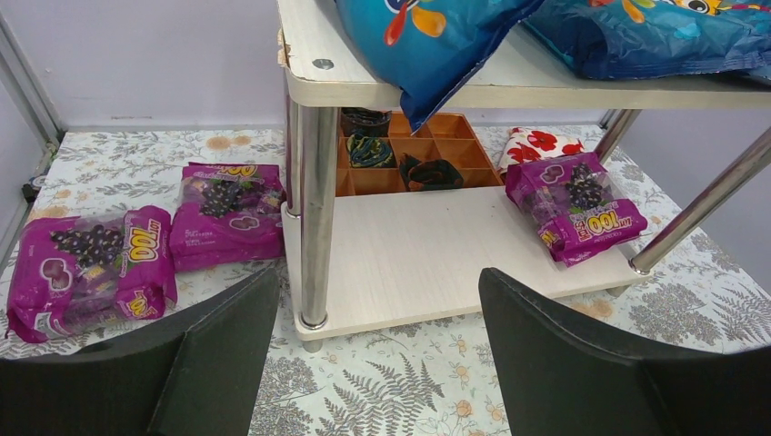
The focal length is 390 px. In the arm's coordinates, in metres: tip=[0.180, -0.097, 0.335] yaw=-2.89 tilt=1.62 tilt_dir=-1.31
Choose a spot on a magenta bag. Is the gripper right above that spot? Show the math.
Magenta bag: at (92, 281)
Where the gripper would land: below the image
Error right in the image ≈ -0.276 m
Error up in the image ≈ 0.149 m
Image right, in the arm's axes = (cos(yaw), sin(yaw)) = (cos(-2.89), sin(-2.89)) = (-0.969, -0.249)
Image up, in the arm's axes = (-sin(yaw), cos(yaw)) = (0.249, -0.969)
Move = error right × image right + error up × image up = -0.276 × (-0.969, -0.249) + 0.149 × (0.249, -0.969) = (0.305, -0.076) m
Target = tip + move = (0.180, -0.097) + (0.305, -0.076) = (0.485, -0.173) m
Distance to move = √(0.305² + (-0.076)²) = 0.314 m
Lined up (within 0.02 m)? 0.314 ≥ 0.02, so no
